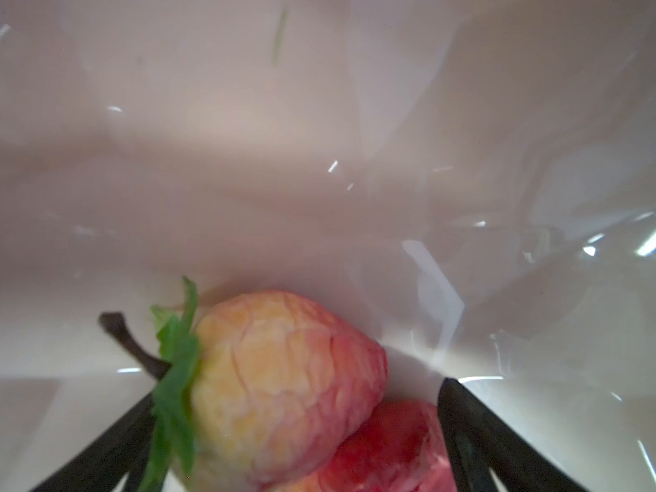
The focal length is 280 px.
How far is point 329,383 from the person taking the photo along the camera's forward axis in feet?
0.248

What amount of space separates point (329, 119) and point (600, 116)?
0.203ft

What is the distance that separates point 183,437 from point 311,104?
80mm

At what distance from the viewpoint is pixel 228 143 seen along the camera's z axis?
61 millimetres

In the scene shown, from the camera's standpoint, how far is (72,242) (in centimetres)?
6.3

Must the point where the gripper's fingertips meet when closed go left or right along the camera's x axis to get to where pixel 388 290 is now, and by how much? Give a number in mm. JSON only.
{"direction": "right", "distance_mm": 28}

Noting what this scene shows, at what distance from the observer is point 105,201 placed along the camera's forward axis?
60mm

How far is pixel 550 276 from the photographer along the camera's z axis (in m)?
0.092

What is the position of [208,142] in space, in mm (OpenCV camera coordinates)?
(-27, -22, 60)

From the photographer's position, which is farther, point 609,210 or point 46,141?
point 609,210

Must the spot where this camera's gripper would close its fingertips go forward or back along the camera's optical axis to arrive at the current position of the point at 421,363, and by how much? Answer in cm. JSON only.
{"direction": "forward", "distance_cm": 1.9}

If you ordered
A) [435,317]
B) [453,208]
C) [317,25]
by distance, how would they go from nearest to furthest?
[317,25], [453,208], [435,317]

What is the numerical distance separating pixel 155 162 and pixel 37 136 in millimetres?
25

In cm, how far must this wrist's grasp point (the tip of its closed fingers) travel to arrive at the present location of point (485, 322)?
6.8

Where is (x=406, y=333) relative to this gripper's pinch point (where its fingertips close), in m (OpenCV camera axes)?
(0.037, -0.017, 0.011)

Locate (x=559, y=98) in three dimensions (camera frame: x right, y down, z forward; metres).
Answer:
(0.051, -0.031, 0.064)

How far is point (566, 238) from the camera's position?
3.32 inches

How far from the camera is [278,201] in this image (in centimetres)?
7.0

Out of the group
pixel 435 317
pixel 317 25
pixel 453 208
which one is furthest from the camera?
pixel 435 317

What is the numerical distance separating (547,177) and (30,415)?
5.87 inches

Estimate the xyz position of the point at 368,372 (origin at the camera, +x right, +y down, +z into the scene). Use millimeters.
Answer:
(12, 36, 86)

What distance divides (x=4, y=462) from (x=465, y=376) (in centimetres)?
15.0

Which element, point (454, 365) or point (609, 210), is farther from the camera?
point (454, 365)

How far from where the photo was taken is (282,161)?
0.065 meters

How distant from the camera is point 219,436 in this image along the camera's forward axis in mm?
65

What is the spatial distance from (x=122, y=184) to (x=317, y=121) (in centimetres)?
4.7

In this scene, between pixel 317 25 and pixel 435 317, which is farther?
pixel 435 317
